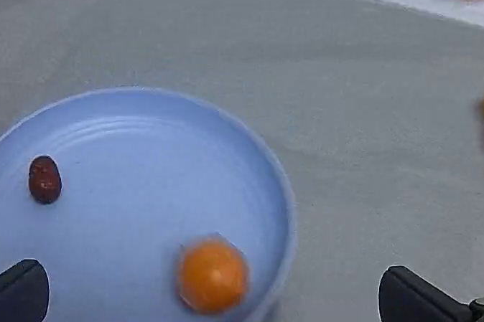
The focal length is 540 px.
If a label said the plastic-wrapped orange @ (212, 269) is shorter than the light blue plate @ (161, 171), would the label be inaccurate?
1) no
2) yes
1)
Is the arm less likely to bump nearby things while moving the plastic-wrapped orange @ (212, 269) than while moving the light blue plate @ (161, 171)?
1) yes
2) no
1)
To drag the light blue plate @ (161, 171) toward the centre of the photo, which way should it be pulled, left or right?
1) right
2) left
1)
